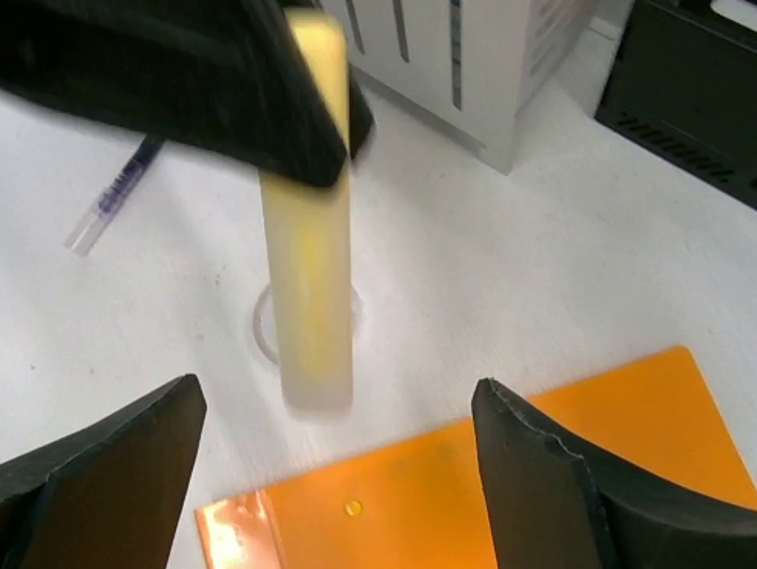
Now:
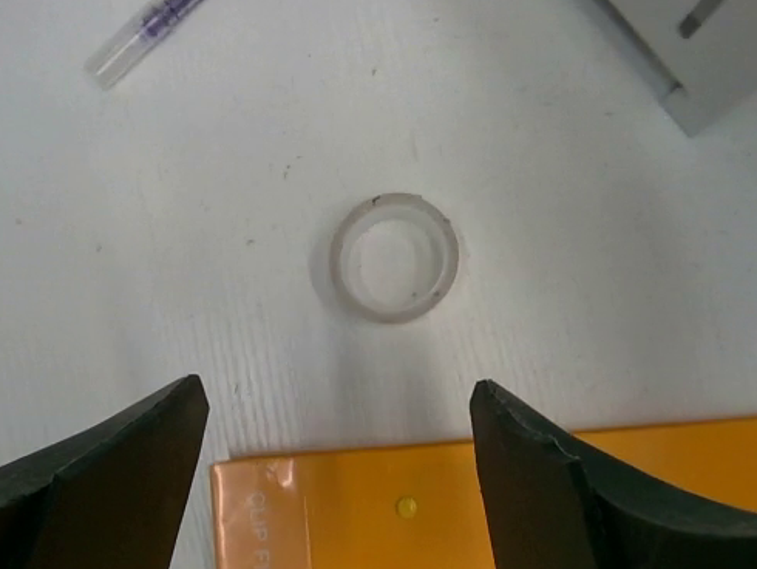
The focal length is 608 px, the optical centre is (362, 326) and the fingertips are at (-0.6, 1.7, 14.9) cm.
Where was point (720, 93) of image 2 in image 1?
[499, 137]
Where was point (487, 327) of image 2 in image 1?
[389, 354]
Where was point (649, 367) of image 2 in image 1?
[525, 350]
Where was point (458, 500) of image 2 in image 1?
[394, 493]
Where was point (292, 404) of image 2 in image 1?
[253, 450]
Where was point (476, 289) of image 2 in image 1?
[374, 327]
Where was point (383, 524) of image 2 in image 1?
[338, 527]
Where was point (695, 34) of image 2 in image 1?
[463, 103]
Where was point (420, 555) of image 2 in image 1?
[373, 546]
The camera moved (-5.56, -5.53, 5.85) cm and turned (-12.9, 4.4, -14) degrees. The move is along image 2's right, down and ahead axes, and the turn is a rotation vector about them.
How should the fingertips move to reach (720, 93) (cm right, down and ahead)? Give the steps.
Same point in image 1: (499, 137)
Lens distortion: small
With the camera's turn undone = (499, 137) rotated by (12.9, -4.4, 14) degrees = (524, 17)
Disparity in x = 524 - 720 = -196 px
Pixels from centre = 524 - 362 = 162 px
Depth = (focal length · move right - pixels from centre · move ahead) / disparity = (608 · (-5.56) - 162 · 5.85) / (-196) = (-3380.48 - 947.7) / (-196) = -4328.18 / (-196) = 22.1 cm
Right of the camera ≈ 13.2 cm
Down from the camera ≈ -8.6 cm
From the fingertips = (right, down, depth) - fingertips = (13.2, -8.6, 22.1) - (-0.6, 1.7, 14.9) = (13.8, -10.3, 7.2) cm
Would the fingertips close on that exact spot? no
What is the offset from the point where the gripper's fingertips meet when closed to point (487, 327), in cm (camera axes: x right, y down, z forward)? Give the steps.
Same point in image 1: (389, 354)
Lens distortion: small
With the camera's turn undone = (389, 354) rotated by (12.9, -4.4, 14) degrees = (352, 217)
Disparity in x = 352 - 487 = -135 px
Pixels from centre = 352 - 362 = -10 px
Depth = (focal length · move right - pixels from centre · move ahead) / disparity = (608 · (-5.56) - (-10) · 5.85) / (-135) = (-3380.48 - (-58.5)) / (-135) = -3321.98 / (-135) = 24.6 cm
Right of the camera = (x - centre x) · depth / focal length = (487 - 362) · 24.6 / 608 = 5.1 cm
Down from the camera = (y - centre y) · depth / focal length = (327 - 326) · 24.6 / 608 = 0.0 cm
From the fingertips = (right, down, depth) - fingertips = (5.1, 0.0, 24.6) - (-0.6, 1.7, 14.9) = (5.7, -1.7, 9.7) cm
Would the fingertips close on that exact spot? no
